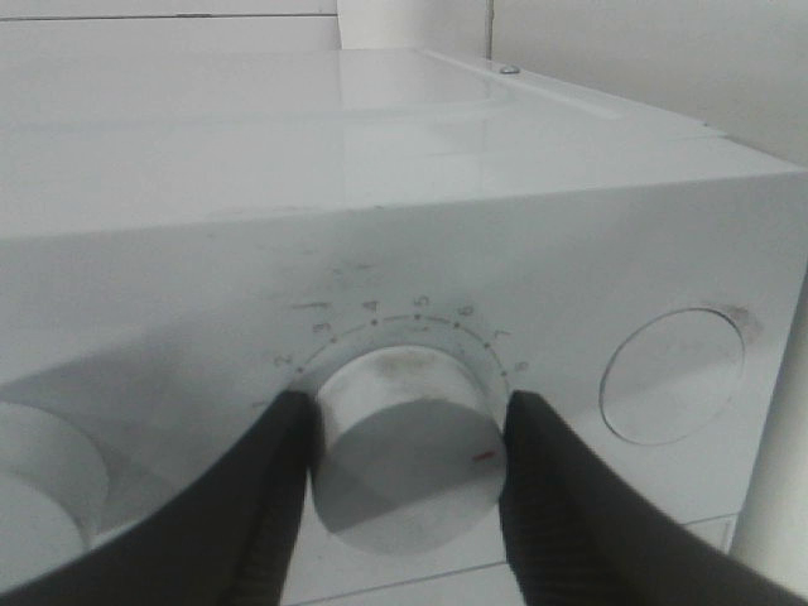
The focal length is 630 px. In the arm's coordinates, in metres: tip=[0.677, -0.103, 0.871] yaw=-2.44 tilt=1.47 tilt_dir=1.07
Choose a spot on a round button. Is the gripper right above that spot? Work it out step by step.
Round button: pixel (672, 378)
Where the gripper would land: (405, 445)
Gap right in the picture: about -0.010 m (measured parallel to the ground, though from here the point appears right of the landing spot)
Gap up in the picture: about 0.001 m
Picture right, in the arm's axes = (cos(yaw), sin(yaw)) = (cos(-2.44), sin(-2.44)) = (-0.764, -0.645)
Picture up, in the arm's axes = (-sin(yaw), cos(yaw)) = (0.645, -0.764)
Move = gap right * picture right + gap up * picture up = -0.010 * (-0.764, -0.645) + 0.001 * (0.645, -0.764) = (0.008, 0.006) m
New position = tip + move = (0.677, -0.103) + (0.008, 0.006) = (0.685, -0.097) m
Distance to move = sqrt(0.008^2 + 0.006^2) = 0.010 m
Lined up (within 0.02 m)? 0.010 < 0.02, so yes
